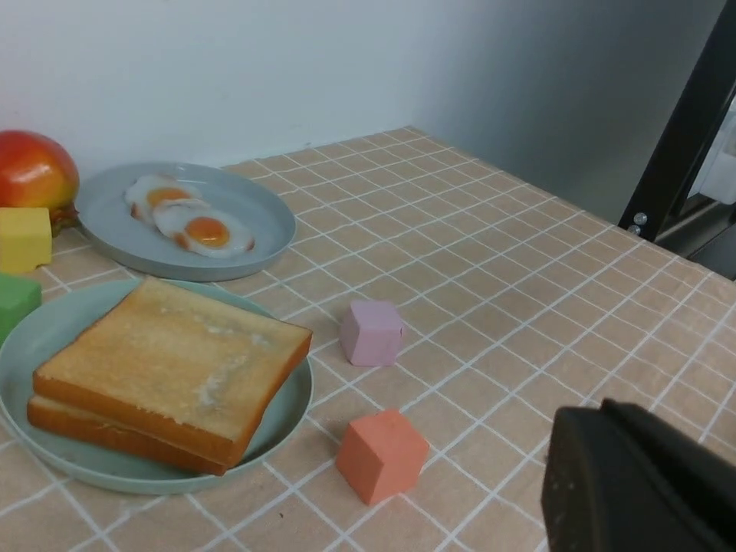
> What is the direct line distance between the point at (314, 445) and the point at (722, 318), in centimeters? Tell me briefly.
distance from the point at (314, 445) to the point at (722, 318) is roughly 52 centimeters
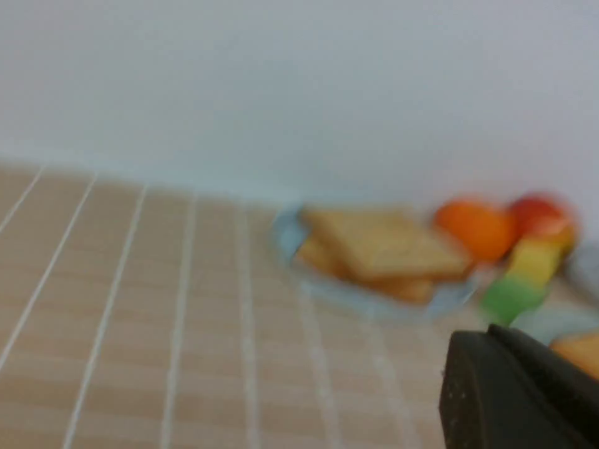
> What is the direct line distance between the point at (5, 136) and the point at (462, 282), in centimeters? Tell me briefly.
distance from the point at (5, 136) to the point at (462, 282) is roughly 44 centimeters
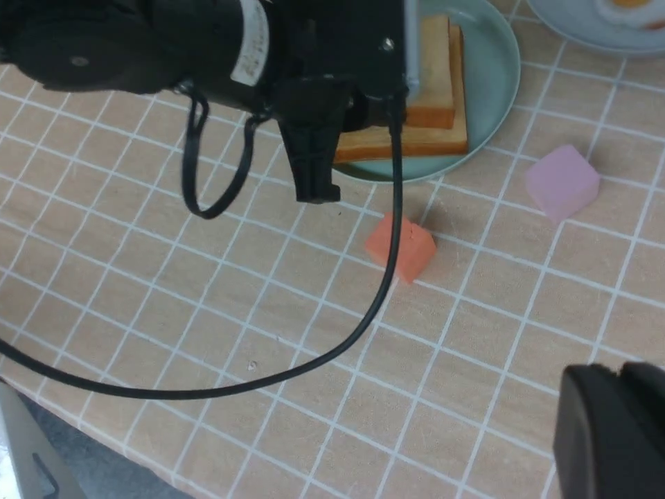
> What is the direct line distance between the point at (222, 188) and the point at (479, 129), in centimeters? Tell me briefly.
distance from the point at (222, 188) to the point at (479, 129) is roughly 22 centimeters
